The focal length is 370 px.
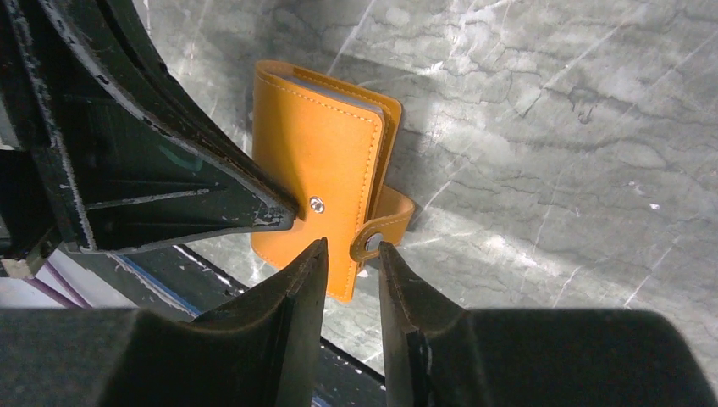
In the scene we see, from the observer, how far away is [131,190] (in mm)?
142

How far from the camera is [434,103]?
156 mm

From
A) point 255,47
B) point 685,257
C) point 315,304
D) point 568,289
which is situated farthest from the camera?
point 255,47

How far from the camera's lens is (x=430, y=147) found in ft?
0.540

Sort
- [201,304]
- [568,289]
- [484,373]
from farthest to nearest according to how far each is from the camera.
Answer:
1. [201,304]
2. [568,289]
3. [484,373]

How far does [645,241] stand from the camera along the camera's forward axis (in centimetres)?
13.9

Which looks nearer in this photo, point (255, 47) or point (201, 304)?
point (255, 47)

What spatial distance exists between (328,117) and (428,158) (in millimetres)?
50

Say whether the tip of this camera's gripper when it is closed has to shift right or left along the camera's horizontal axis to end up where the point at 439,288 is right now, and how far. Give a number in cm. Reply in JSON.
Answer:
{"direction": "right", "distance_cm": 4.5}

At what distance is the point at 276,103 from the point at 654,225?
15.7cm

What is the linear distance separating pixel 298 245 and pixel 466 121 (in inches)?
3.97

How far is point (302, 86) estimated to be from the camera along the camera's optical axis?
15.3 cm

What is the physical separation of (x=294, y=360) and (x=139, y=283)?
0.338 meters

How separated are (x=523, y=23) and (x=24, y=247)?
18.9 centimetres

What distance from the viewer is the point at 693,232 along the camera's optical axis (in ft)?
0.428

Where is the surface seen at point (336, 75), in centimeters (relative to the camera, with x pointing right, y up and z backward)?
(-1.4, 5.9, -17.2)

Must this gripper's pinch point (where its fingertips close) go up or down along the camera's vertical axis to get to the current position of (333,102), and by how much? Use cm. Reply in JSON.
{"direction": "up", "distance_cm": 5.8}

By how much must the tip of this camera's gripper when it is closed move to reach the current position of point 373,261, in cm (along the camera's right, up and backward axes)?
(1.0, -1.5, -5.8)

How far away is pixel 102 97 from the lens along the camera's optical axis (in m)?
0.119

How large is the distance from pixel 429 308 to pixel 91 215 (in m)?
0.130

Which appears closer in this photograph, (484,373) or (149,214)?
(484,373)

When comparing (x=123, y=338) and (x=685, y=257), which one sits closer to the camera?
(x=123, y=338)

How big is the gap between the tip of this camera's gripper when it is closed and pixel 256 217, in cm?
4.9

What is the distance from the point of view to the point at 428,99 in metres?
0.156

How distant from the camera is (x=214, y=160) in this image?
0.144 metres

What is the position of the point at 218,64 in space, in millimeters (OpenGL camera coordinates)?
(-82, 76, -203)

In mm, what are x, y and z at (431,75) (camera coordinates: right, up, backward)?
(27, 52, -152)
